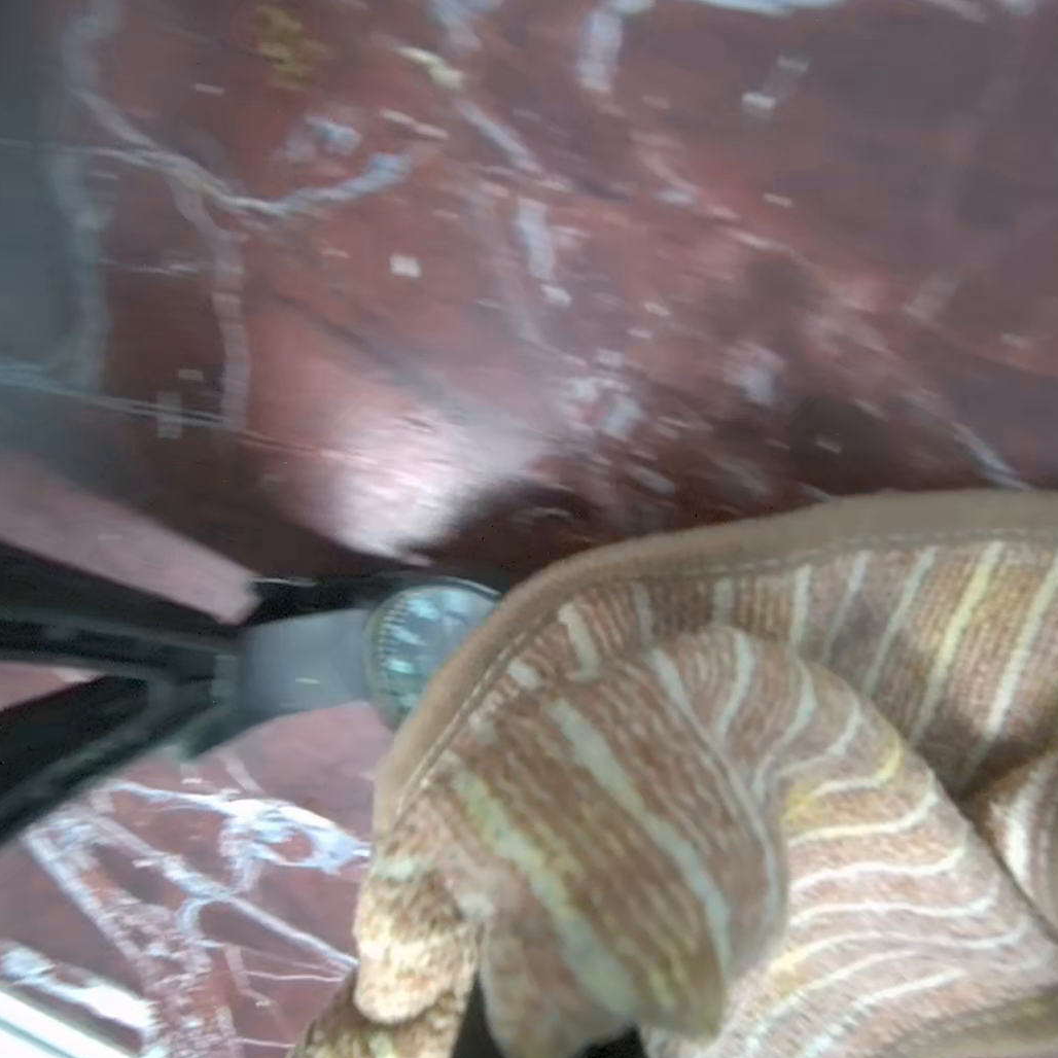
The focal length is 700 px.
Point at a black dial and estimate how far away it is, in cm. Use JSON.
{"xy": [418, 626], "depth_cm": 13.5}
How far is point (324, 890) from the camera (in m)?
0.19
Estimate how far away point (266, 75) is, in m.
0.11
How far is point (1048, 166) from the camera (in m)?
0.10
